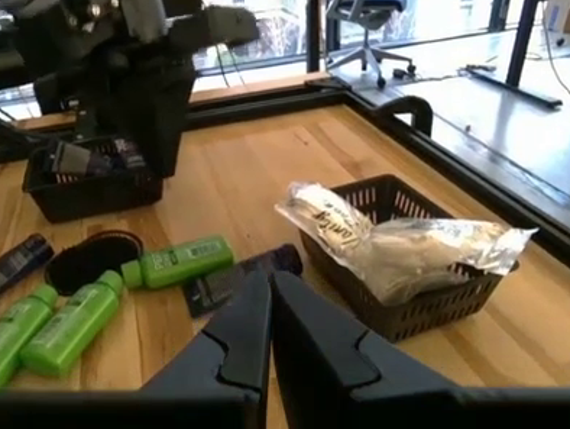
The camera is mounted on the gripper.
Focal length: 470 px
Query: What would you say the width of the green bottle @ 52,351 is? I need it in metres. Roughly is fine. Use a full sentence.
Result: The green bottle @ 52,351 measures 0.03 m across.
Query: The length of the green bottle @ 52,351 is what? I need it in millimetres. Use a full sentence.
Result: At full length, the green bottle @ 52,351 measures close to 98 mm.
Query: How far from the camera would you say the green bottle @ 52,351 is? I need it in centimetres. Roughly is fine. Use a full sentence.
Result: Seen from the camera, the green bottle @ 52,351 lies at a depth of 33 cm.
